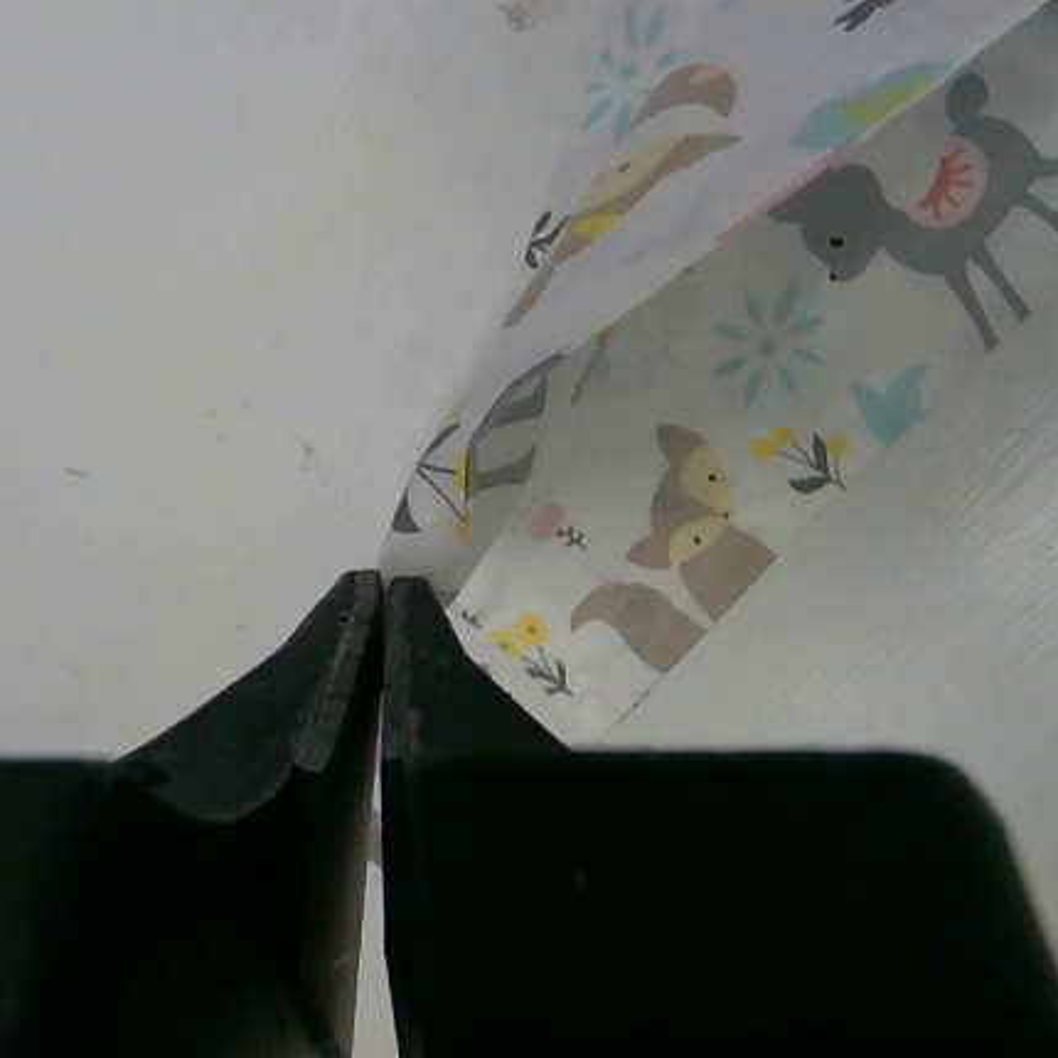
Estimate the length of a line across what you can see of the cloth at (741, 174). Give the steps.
Actual span ≈ 16.5 cm
Edges: (604, 43), (961, 384)
Apparent span = √((961 − 604)² + (384 − 43)²) = 494 px
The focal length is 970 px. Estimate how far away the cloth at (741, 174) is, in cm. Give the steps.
Depth = focal length × actual span / apparent span = 970 × 16.5 / 494 = 32.4 cm
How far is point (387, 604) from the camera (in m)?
0.128
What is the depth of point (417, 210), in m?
0.370
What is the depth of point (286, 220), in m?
0.393
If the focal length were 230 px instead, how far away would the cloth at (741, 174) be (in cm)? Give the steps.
Depth = focal length × actual span / apparent span = 230 × 16.5 / 494 = 7.7 cm
